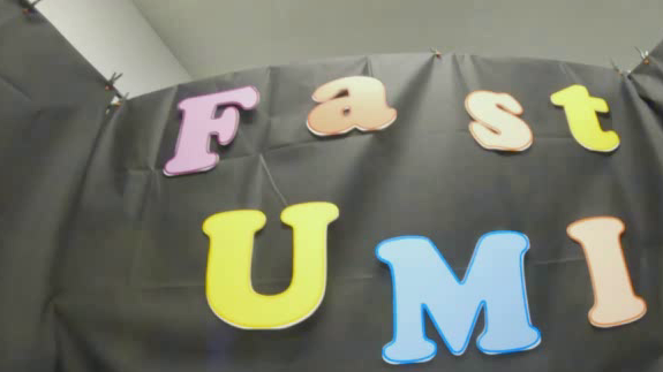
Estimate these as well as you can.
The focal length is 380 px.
- point 398,129 z distance from camera: 0.997 meters
- farther target (point 83,344, point 178,65): point 178,65
- closest between point 331,158 and point 242,297: point 242,297
- point 190,42 distance to camera: 2.531 meters
- point 398,129 distance from point 190,42: 2.290 meters
- point 402,77 camera depth: 1.100 meters
